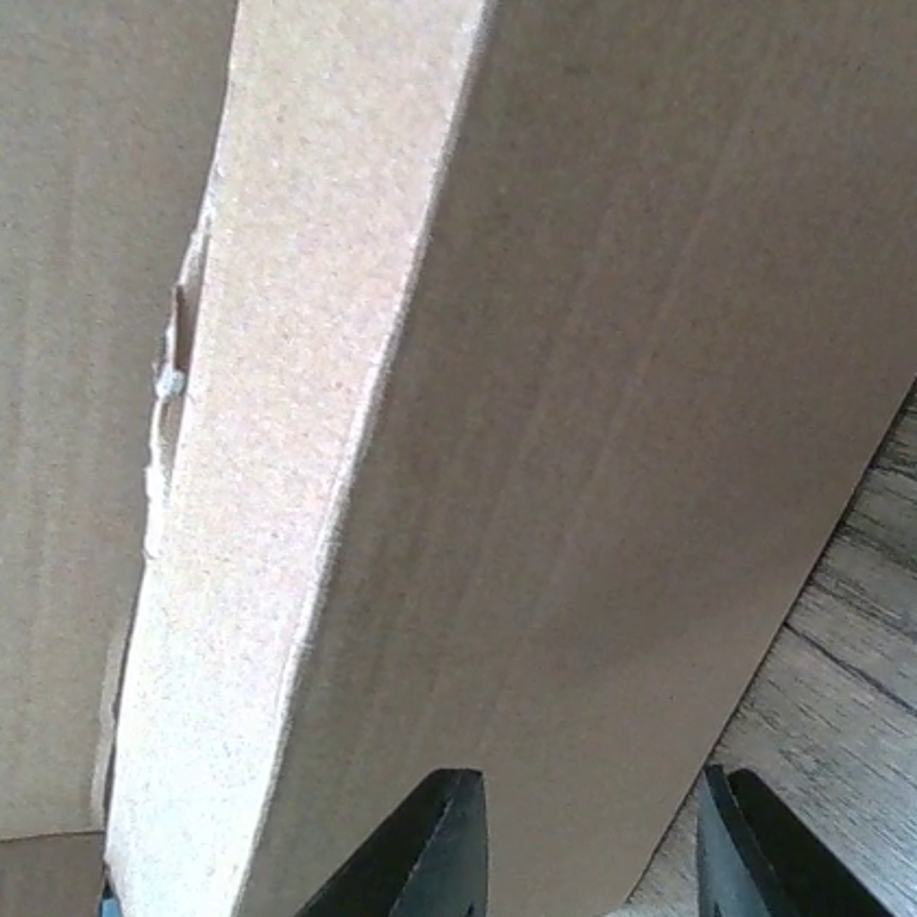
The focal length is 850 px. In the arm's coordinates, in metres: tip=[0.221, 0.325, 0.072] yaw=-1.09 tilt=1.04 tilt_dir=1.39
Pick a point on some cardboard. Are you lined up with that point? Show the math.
Cardboard: pixel (584, 277)
Going straight down, the gripper lands at: (905, 765)
Offset right in the image ≈ 0.018 m, after correcting for the viewing angle (in raw pixels, the point is left of the landing spot)
Offset up in the image ≈ 0.054 m
Image right, in the arm's axes = (cos(yaw), sin(yaw)) = (cos(-1.09), sin(-1.09)) = (0.462, -0.887)
Image up, in the arm's axes = (-sin(yaw), cos(yaw)) = (0.887, 0.462)
Move = offset right × image right + offset up × image up = 0.018 × (0.462, -0.887) + 0.054 × (0.887, 0.462) = (0.056, 0.009) m
Goal = tip + move = (0.221, 0.325) + (0.056, 0.009) = (0.277, 0.334) m
Distance to move = √(0.056² + 0.009²) = 0.057 m
Lined up (within 0.02 m)? 0.057 ≥ 0.02, so no
